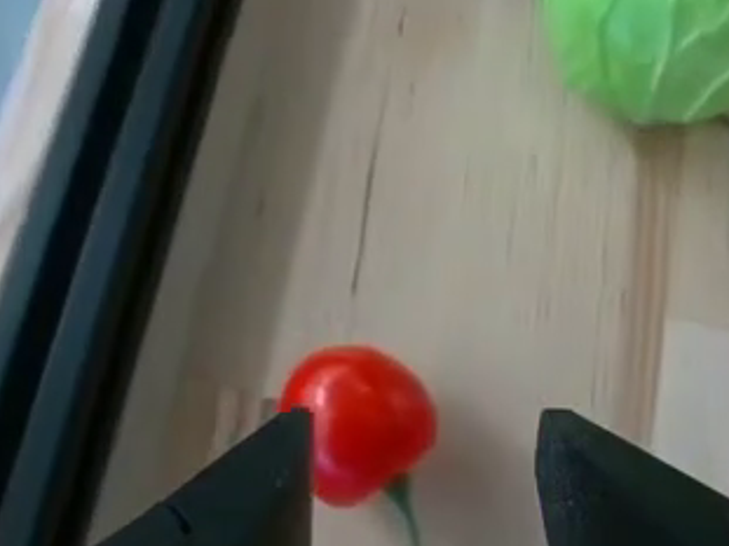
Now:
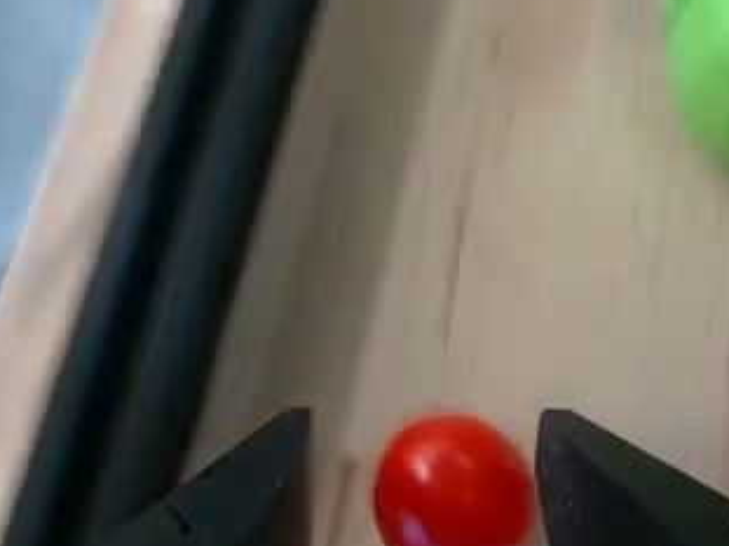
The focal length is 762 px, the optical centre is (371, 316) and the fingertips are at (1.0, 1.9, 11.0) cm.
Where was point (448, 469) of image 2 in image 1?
[348, 391]
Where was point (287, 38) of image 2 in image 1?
[204, 22]
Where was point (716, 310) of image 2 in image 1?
[609, 249]
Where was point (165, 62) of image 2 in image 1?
[89, 47]
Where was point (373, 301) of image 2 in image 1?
[290, 258]
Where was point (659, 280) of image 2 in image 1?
[556, 224]
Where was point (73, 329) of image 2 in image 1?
[0, 303]
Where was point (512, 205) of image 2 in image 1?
[416, 165]
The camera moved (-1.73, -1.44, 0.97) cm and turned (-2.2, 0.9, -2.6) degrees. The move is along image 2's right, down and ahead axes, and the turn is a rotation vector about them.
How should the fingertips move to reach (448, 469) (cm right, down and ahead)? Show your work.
Same point in image 1: (348, 391)
Lens distortion: small
Corrected for the turn = (348, 391) rotated by (2.2, -0.9, 2.6) degrees = (333, 360)
Parallax in x = 333 - 448 = -115 px
Pixels from centre = 333 - 371 = -38 px
Depth = (focal length * move right - pixels from centre * move ahead) / parallax = (762 * (-1.73) - (-38) * 0.97) / (-115) = (-1318.26 - (-36.86)) / (-115) = -1281.4 / (-115) = 11.1 cm
Right of the camera = (x - centre x) * depth / focal length = (448 - 371) * 11.1 / 762 = 1.1 cm
Down from the camera = (y - centre y) * depth / focal length = (469 - 316) * 11.1 / 762 = 2.2 cm
Offset = (right, down, depth) - fingertips = (1.1, 2.2, 11.1) - (1.0, 1.9, 11.0) = (0.1, 0.3, 0.1) cm
If I closed now, would that point be between the fingertips? yes
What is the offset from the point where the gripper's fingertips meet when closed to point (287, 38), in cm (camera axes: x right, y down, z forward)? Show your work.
Same point in image 1: (204, 22)
Lens distortion: small
Corrected for the turn = (204, 22) rotated by (2.2, -0.9, 2.6) degrees = (203, -21)
Parallax in x = 203 - 287 = -84 px
Pixels from centre = 203 - 371 = -168 px
Depth = (focal length * move right - pixels from centre * move ahead) / parallax = (762 * (-1.73) - (-168) * 0.97) / (-84) = (-1318.26 - (-162.96)) / (-84) = -1155.3 / (-84) = 13.8 cm
Right of the camera = (x - centre x) * depth / focal length = (287 - 371) * 13.8 / 762 = -1.5 cm
Down from the camera = (y - centre y) * depth / focal length = (38 - 316) * 13.8 / 762 = -5.0 cm
Offset = (right, down, depth) - fingertips = (-1.5, -5.0, 13.8) - (1.0, 1.9, 11.0) = (-2.5, -6.9, 2.8) cm
If I closed now, would that point be between the fingertips? no
